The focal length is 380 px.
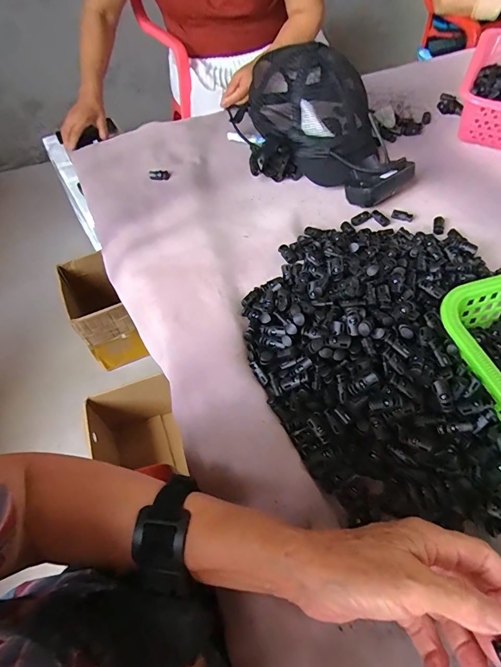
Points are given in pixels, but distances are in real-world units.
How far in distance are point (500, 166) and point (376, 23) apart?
1.44 meters

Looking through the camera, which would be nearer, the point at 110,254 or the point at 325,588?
the point at 325,588

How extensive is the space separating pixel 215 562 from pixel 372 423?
0.17 metres

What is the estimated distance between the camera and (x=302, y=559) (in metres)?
0.22

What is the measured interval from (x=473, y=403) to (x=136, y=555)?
0.28 m

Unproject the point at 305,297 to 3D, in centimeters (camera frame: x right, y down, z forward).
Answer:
(5.8, -3.7, 39.3)

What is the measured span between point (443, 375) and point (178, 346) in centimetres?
25.5

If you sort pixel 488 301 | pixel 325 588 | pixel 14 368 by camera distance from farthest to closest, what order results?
pixel 14 368, pixel 488 301, pixel 325 588

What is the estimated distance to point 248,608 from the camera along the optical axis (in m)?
0.28

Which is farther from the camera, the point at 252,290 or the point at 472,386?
the point at 252,290

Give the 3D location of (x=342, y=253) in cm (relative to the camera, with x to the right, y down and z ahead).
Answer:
(10.4, -9.0, 42.6)

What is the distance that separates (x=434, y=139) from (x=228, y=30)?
0.62m

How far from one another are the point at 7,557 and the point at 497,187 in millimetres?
720

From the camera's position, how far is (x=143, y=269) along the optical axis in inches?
17.81

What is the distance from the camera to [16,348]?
108.0cm

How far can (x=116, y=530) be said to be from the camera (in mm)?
255

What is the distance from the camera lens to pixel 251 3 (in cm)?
87.8

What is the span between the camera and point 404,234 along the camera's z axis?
0.47 m

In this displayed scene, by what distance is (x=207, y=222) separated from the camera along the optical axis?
1.598 feet

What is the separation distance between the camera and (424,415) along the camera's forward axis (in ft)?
1.04

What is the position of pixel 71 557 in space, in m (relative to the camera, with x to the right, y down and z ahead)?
(-0.129, 0.162, 0.273)

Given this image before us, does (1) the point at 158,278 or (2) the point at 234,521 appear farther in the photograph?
(1) the point at 158,278

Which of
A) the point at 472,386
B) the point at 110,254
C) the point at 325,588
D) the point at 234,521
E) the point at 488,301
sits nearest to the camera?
the point at 325,588
